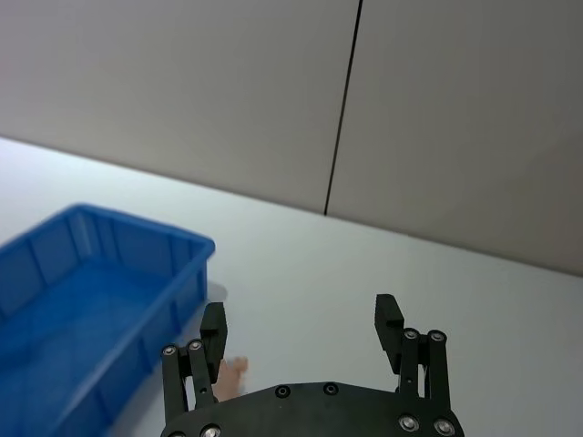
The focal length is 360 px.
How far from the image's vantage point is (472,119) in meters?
0.45

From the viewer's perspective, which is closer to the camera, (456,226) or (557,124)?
(557,124)

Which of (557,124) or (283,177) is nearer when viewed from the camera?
(557,124)

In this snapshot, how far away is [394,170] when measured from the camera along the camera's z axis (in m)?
0.51

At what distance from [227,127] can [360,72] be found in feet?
0.71

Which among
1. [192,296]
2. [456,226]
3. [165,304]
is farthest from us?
[456,226]

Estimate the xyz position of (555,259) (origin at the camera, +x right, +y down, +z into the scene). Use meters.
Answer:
(0.372, 0.057, 0.498)

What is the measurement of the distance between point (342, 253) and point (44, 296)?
1.151 ft

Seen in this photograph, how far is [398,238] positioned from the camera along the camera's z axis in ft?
1.76

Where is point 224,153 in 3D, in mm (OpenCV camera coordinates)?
(-105, -106, 580)

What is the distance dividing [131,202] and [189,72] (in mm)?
216

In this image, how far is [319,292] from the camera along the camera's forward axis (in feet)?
1.39

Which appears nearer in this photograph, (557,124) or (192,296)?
(192,296)

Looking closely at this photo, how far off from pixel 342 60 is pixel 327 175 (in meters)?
0.16

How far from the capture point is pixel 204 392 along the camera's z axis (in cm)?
12.7

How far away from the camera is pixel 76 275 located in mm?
402

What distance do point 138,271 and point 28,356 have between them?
131 millimetres

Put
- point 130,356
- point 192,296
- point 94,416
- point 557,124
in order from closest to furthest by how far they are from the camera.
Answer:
point 94,416, point 130,356, point 192,296, point 557,124

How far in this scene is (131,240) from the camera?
1.306ft

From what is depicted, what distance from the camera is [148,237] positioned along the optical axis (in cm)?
38.7

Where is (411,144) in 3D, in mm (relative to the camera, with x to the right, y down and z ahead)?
(164, -101, 484)

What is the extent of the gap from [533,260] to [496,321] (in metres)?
0.16

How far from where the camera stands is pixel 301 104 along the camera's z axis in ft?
1.66
